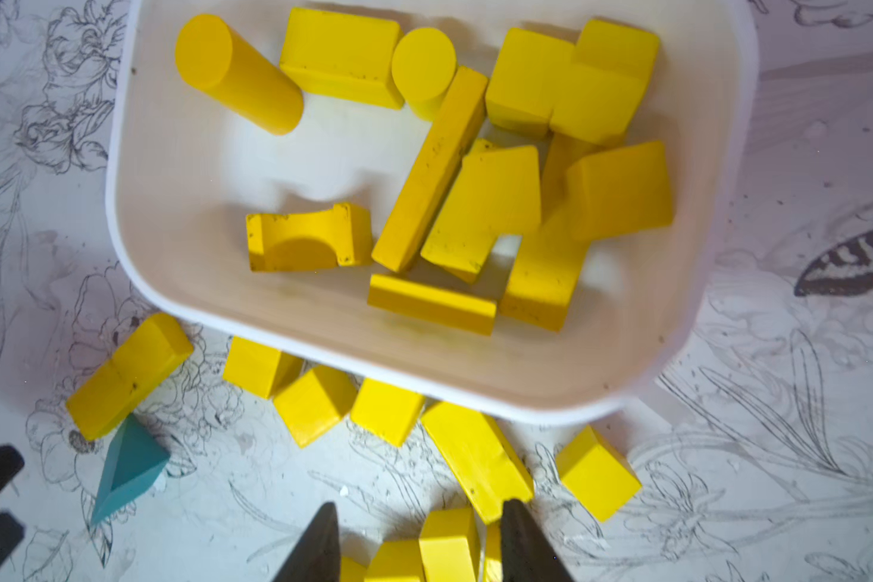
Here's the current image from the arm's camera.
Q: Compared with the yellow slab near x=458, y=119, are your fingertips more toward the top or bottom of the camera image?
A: bottom
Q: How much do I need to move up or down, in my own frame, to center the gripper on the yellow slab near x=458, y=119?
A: 2.9 in up
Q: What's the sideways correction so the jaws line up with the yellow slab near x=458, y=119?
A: 0.6 in to the right
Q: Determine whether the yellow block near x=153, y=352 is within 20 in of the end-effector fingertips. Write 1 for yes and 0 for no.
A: 1
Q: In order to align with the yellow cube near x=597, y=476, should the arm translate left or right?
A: right
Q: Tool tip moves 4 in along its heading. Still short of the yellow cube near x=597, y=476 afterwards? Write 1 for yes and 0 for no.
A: 0
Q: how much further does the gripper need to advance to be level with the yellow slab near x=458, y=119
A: about 5.2 in
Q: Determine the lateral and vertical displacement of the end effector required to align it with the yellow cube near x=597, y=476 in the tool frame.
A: 3.1 in to the right and 2.4 in down
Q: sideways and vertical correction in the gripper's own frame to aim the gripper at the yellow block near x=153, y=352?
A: 6.4 in to the left and 2.0 in down
